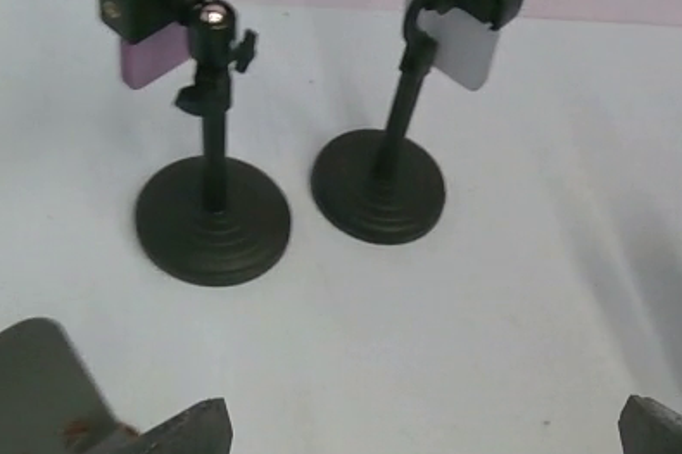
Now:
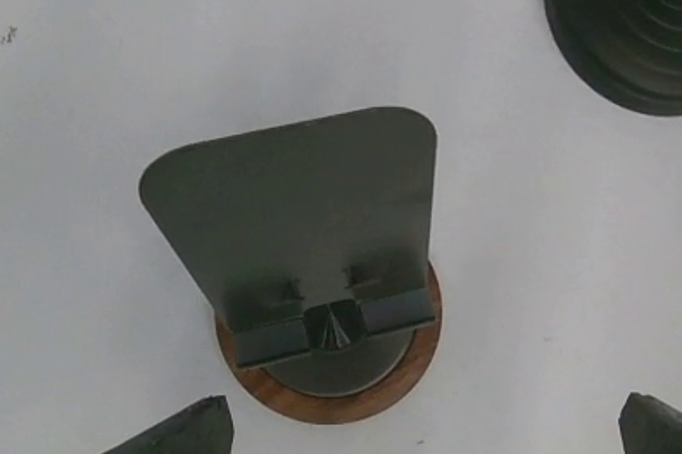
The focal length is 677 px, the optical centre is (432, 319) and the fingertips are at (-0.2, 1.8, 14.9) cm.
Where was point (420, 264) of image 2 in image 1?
[109, 416]
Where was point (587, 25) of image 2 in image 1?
[176, 253]
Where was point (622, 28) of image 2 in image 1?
[196, 245]
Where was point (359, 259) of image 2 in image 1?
[68, 424]
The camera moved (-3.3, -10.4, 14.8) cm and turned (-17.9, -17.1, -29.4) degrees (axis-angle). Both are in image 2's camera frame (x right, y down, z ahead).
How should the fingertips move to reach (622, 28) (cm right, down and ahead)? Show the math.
In image 1: (196, 245)
Lens distortion: small
With the camera's turn undone = (196, 245) rotated by (17.9, 17.1, 29.4) degrees = (512, -32)
Shift in x = 512 - 622 = -110 px
Pixels from centre = 512 - 432 = 80 px
Depth = (focal length * move right - pixels from centre * move ahead) / shift = (677 * (-3.3) - 80 * 14.8) / (-110) = (-2234.1 - 1184) / (-110) = -3418.1 / (-110) = 31.1 cm
Right of the camera: about 8.8 cm
Down from the camera: about -13.5 cm
Offset = (right, down, depth) - fingertips = (8.8, -13.5, 31.1) - (-0.2, 1.8, 14.9) = (9.0, -15.3, 16.2) cm
Between the fingers? no
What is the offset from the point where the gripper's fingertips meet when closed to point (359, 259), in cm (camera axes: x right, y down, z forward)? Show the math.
In image 1: (68, 424)
Lens distortion: small
With the camera's turn undone = (68, 424) rotated by (17.9, 17.1, 29.4) degrees = (331, 87)
Shift in y = 87 - 259 = -172 px
Pixels from centre = 87 - 319 = -232 px
Depth = (focal length * move down - pixels from centre * move ahead) / shift = (677 * (-10.4) - (-232) * 14.8) / (-172) = (-7040.8 - (-3433.6)) / (-172) = -3607.2 / (-172) = 21.0 cm
Right of the camera = (x - centre x) * depth / focal length = (359 - 432) * 21.0 / 677 = -2.3 cm
Down from the camera = (y - centre y) * depth / focal length = (259 - 319) * 21.0 / 677 = -1.9 cm
Offset = (right, down, depth) - fingertips = (-2.3, -1.9, 21.0) - (-0.2, 1.8, 14.9) = (-2.1, -3.7, 6.1) cm
Between the fingers? no
